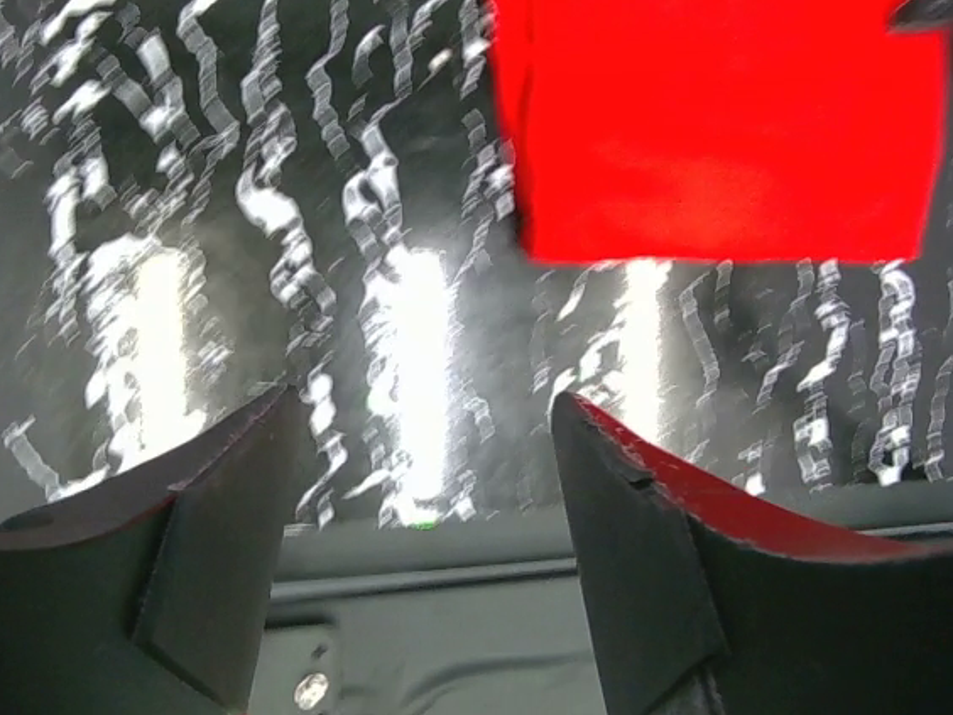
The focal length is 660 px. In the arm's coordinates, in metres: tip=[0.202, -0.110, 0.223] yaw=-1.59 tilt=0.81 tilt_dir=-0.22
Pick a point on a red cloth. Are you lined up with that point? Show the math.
Red cloth: pixel (712, 98)
Where the gripper would land, going straight down: (346, 325)
Gap right in the picture ≈ 0.194 m
Gap up in the picture ≈ 0.126 m
Picture right, in the arm's axes = (cos(yaw), sin(yaw)) = (cos(-1.59), sin(-1.59)) = (-0.019, -1.000)
Picture up, in the arm's axes = (-sin(yaw), cos(yaw)) = (1.000, -0.019)
Move = gap right × picture right + gap up × picture up = 0.194 × (-0.019, -1.000) + 0.126 × (1.000, -0.019) = (0.122, -0.196) m
Target = tip + move = (0.202, -0.110) + (0.122, -0.196) = (0.324, -0.306) m
Distance to move = √(0.122² + (-0.196)²) = 0.231 m
Lined up (within 0.02 m)? 0.231 ≥ 0.02, so no
